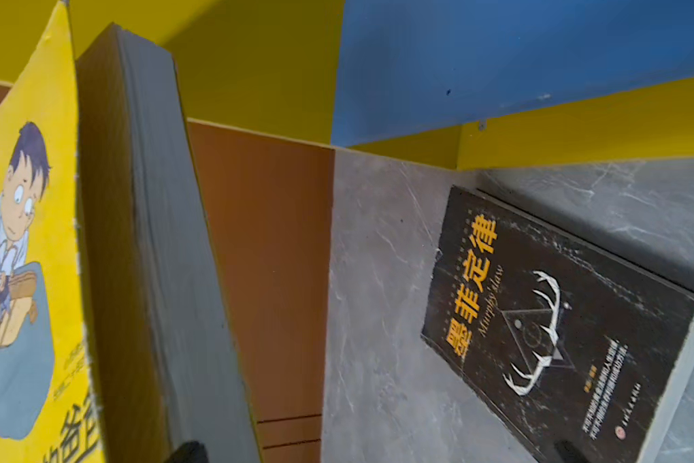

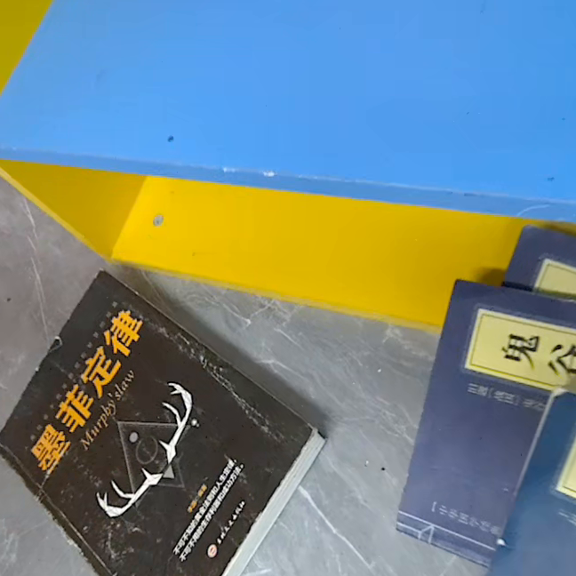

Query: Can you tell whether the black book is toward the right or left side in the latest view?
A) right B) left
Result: B
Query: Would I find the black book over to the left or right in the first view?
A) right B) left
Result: A
